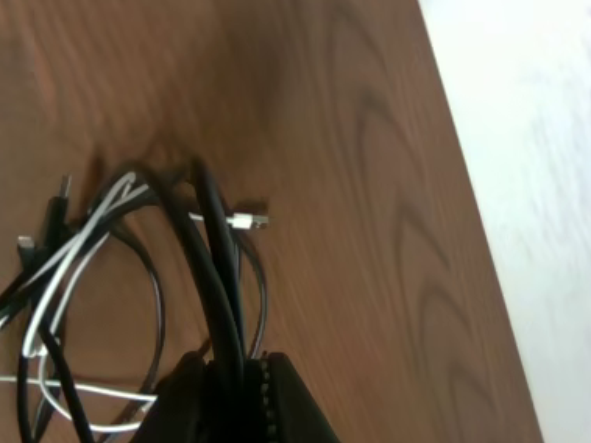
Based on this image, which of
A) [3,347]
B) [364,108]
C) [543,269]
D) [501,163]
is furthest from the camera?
[543,269]

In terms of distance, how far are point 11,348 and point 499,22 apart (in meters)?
0.450

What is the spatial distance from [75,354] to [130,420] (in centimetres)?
6.7

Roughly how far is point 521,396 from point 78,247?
569 mm

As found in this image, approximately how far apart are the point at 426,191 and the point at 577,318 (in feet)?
0.685

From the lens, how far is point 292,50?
0.404 m

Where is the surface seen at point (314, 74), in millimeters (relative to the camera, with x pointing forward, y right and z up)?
(419, 14, 122)

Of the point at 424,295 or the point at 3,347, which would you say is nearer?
the point at 3,347

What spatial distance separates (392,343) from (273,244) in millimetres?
177

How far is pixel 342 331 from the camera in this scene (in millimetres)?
467

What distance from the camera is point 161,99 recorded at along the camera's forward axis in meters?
0.343

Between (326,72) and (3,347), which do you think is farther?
(326,72)

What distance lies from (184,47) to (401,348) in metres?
0.350

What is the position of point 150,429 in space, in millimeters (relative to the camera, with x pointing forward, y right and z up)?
(65, -19, -27)

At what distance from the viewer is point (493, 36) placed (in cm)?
45.1

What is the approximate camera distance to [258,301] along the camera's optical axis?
410 millimetres

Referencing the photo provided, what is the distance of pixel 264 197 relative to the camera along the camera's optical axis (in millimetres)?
403

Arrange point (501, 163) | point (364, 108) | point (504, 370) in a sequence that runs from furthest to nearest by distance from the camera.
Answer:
point (504, 370)
point (501, 163)
point (364, 108)

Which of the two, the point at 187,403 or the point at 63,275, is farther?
the point at 63,275

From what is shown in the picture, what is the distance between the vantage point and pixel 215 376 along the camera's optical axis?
3.36 inches

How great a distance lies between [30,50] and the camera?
290 mm

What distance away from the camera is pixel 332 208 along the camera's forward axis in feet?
1.463

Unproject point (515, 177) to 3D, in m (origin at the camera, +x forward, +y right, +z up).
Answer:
(0.513, 0.210, 0.043)
